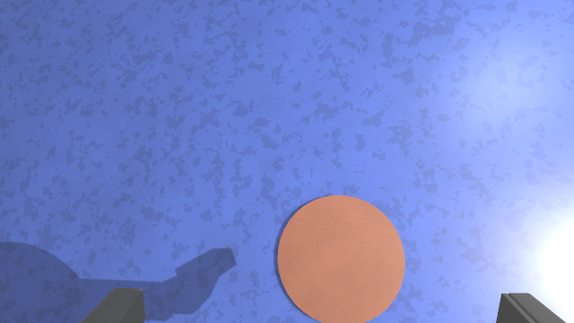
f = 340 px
more distant: the point at <367, 100> or the point at <36, 113>: the point at <36, 113>
estimated 3D distance, the coaster at <341, 260> to the point at <36, 113>: 31.5 centimeters
the point at <530, 70> depth from viewpoint: 25.2 centimeters
camera proximity the coaster at <341, 260> vs the point at <216, 113>: the coaster at <341, 260>
farthest of the point at <155, 137> and the point at <463, 130>: the point at <155, 137>
